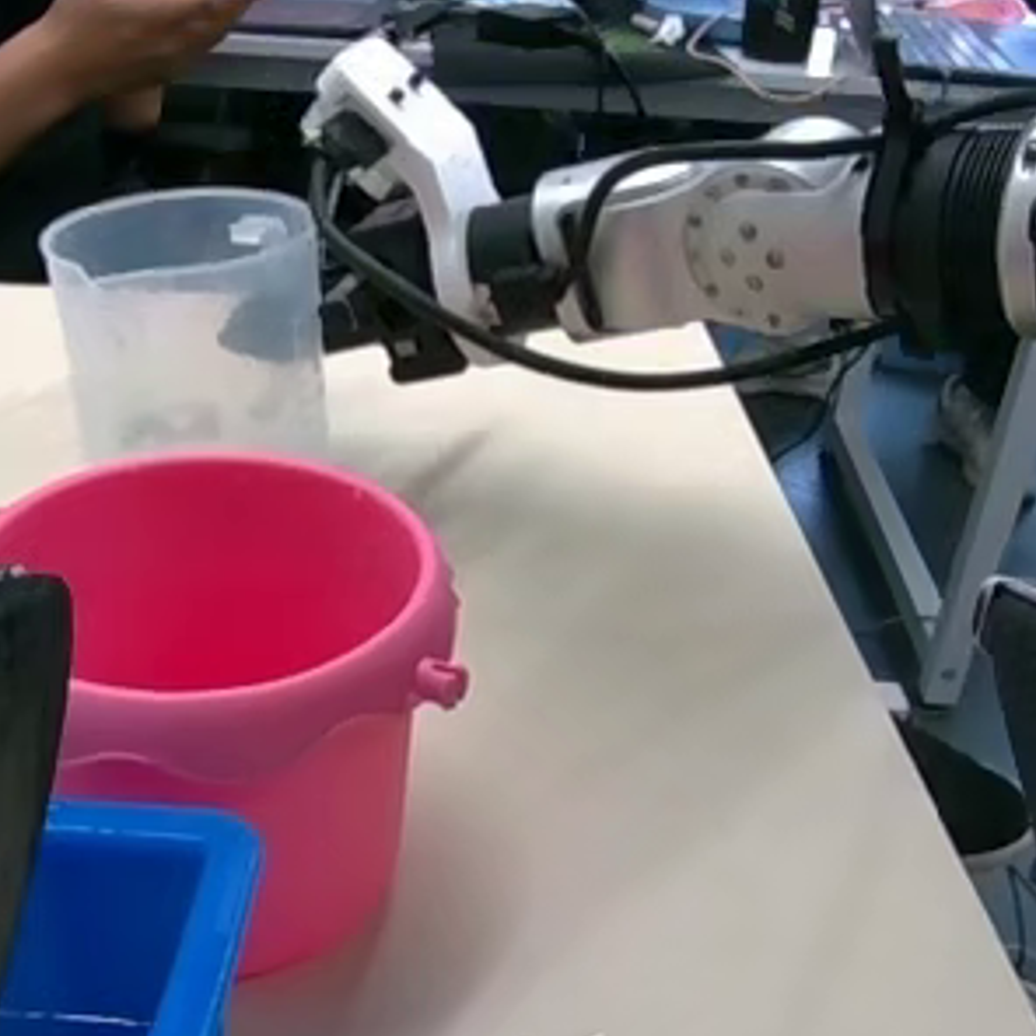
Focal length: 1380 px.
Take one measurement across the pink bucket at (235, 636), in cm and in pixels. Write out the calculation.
Actual size ≈ 13.5 cm
Opposite edges: (159, 457), (360, 927)
Size in pixels = sqrt((360 - 159)^2 + (927 - 457)^2) = 511 px
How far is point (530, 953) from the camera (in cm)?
34.7
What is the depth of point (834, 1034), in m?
0.33
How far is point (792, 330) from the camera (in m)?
0.47
